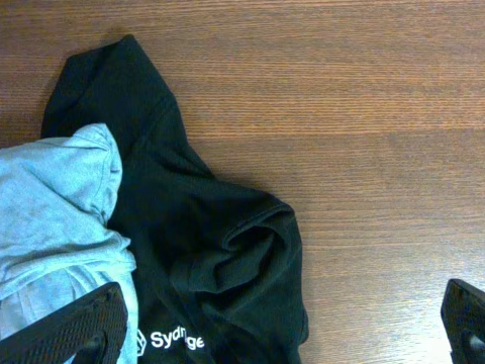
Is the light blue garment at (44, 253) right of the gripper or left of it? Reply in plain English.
Should be left.
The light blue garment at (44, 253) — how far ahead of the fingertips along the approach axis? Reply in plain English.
About 4.6 in.
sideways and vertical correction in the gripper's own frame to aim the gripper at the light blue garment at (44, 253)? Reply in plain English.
You'd move 6.9 in left and 3.0 in down.
